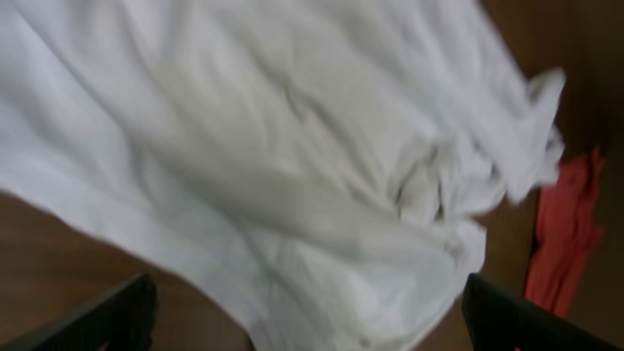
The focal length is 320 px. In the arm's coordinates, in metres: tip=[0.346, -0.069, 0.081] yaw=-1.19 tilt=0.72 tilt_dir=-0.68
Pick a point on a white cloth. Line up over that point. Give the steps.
White cloth: pixel (341, 117)
Where the gripper would land: (201, 219)
Error right in the image ≈ 0.101 m
Error up in the image ≈ 0.059 m
Image right, in the arm's axes = (cos(yaw), sin(yaw)) = (cos(-1.19), sin(-1.19)) = (0.372, -0.928)
Image up, in the arm's axes = (-sin(yaw), cos(yaw)) = (0.928, 0.372)
Move = error right × image right + error up × image up = 0.101 × (0.372, -0.928) + 0.059 × (0.928, 0.372) = (0.092, -0.072) m
Target = tip + move = (0.346, -0.069) + (0.092, -0.072) = (0.438, -0.141) m
Distance to move = √(0.092² + (-0.072)²) = 0.117 m
Lined up before the move (within 0.02 m)? 0.117 ≥ 0.02, so no
